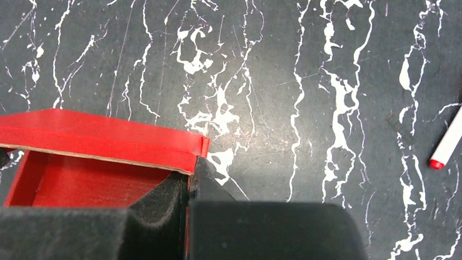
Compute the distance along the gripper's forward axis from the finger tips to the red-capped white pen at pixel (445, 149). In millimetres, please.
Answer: approx. 43 millimetres
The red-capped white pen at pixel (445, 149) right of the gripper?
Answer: yes
